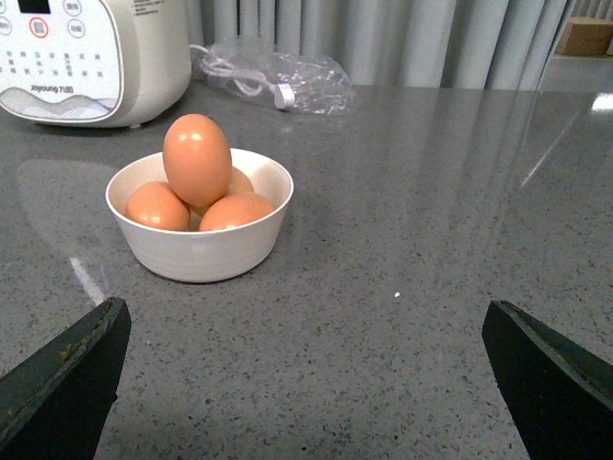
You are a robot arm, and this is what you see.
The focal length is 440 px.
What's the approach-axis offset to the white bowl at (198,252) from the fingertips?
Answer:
The remaining forward travel before the fingers are even with the white bowl at (198,252) is 12.4 cm.
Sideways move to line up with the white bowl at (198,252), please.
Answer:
Lining my fingers up with the white bowl at (198,252) takes a sideways move of 4.4 cm to the left.
